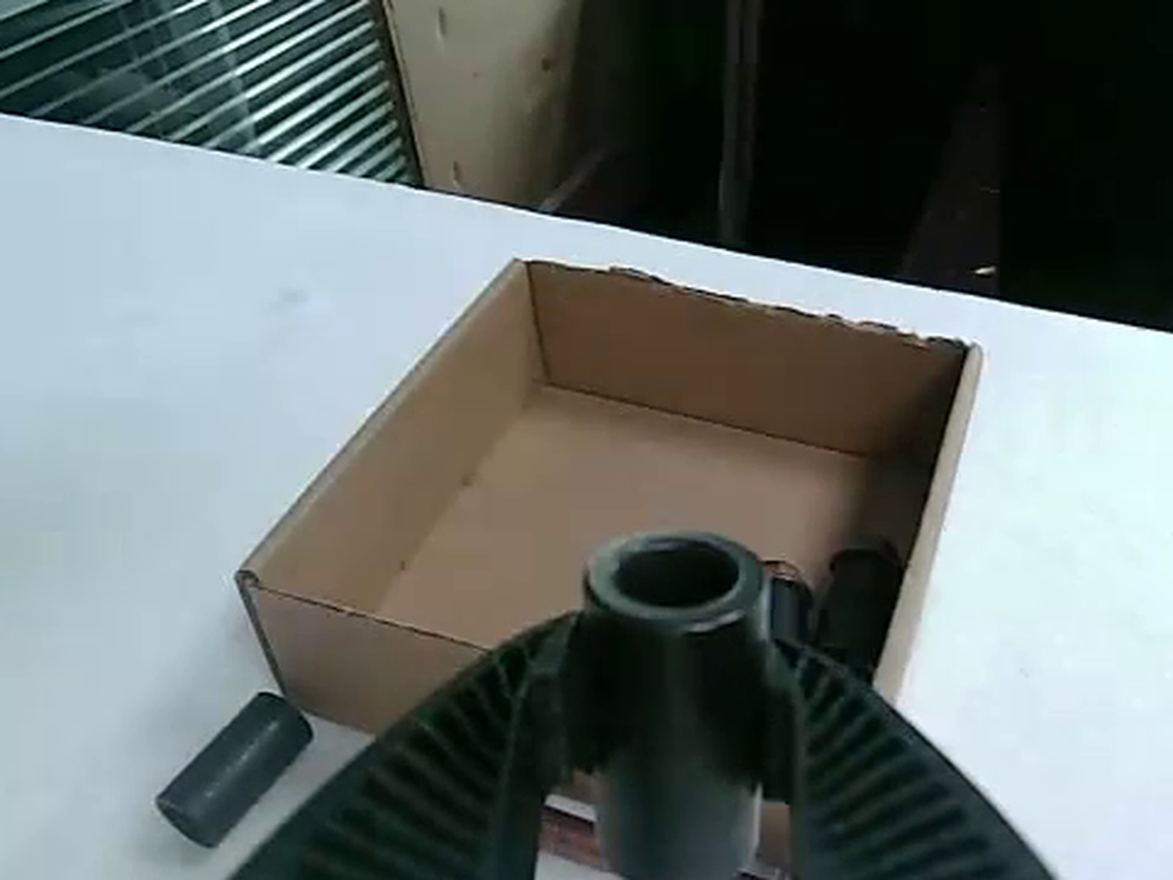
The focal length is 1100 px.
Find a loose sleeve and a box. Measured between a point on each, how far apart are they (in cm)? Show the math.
Loose sleeve: at (232, 766), depth ≈ 25.9 cm
Box: at (384, 642), depth ≈ 25.8 cm
Offset across the image ≈ 4.6 cm
Depth offset = 25.9 − 25.8 = 0.1 cm
Distance = √(offset across the image² + depth offset²) = √(4.6² + 0.1²) = 4.6 cm
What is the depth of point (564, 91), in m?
1.373
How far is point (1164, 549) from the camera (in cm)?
34.2
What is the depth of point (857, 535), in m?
0.343
